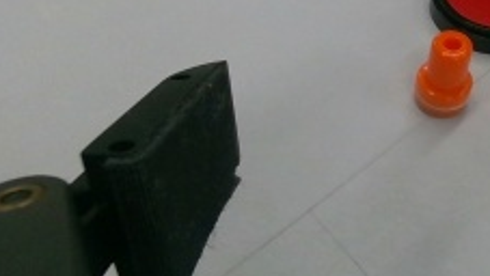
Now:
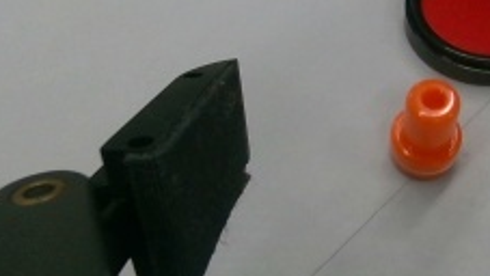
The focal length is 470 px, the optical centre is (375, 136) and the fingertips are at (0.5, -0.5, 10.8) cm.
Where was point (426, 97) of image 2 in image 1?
[447, 43]
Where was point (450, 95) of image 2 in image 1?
[465, 43]
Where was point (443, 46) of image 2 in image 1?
[460, 20]
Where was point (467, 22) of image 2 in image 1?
[480, 4]
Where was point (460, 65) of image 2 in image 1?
[474, 35]
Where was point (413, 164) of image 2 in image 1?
[432, 100]
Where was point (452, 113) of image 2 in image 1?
[466, 56]
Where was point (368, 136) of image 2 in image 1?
[394, 85]
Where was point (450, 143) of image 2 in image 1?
[463, 85]
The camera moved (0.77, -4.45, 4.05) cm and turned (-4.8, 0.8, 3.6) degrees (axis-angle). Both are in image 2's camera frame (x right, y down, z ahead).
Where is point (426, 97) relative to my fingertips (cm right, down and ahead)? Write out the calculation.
Same point in image 1: (447, 43)
Lens distortion: small
Corrected for the turn = (447, 43) rotated by (4.8, -0.8, -3.6) degrees = (434, -3)
Shift in y = -3 - 97 = -100 px
Pixels from centre = -3 - 136 = -139 px
Depth = (focal length × move down - pixels from centre × move ahead) / shift = (470 × (-4.45) - (-139) × 4.05) / (-100) = (-2091.5 - (-562.95)) / (-100) = -1528.55 / (-100) = 15.3 cm
Right of the camera = (x - centre x) × depth / focal length = (426 - 375) × 15.3 / 470 = 1.7 cm
Down from the camera = (y - centre y) × depth / focal length = (97 - 136) × 15.3 / 470 = -1.3 cm
Offset = (right, down, depth) - fingertips = (1.7, -1.3, 15.3) - (0.5, -0.5, 10.8) = (1.2, -0.8, 4.5) cm
Is that point where the fingertips would close? no
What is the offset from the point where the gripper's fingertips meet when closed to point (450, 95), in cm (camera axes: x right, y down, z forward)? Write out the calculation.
Same point in image 1: (465, 43)
Lens distortion: small
Corrected for the turn = (465, 43) rotated by (4.8, -0.8, -3.6) degrees = (453, -4)
Shift in y = -4 - 95 = -99 px
Pixels from centre = -4 - 136 = -140 px
Depth = (focal length × move down - pixels from centre × move ahead) / shift = (470 × (-4.45) - (-140) × 4.05) / (-99) = (-2091.5 - (-567)) / (-99) = -1524.5 / (-99) = 15.4 cm
Right of the camera = (x - centre x) × depth / focal length = (450 - 375) × 15.4 / 470 = 2.5 cm
Down from the camera = (y - centre y) × depth / focal length = (95 - 136) × 15.4 / 470 = -1.3 cm
Offset = (right, down, depth) - fingertips = (2.5, -1.3, 15.4) - (0.5, -0.5, 10.8) = (2.0, -0.8, 4.6) cm
Is that point where the fingertips would close? no
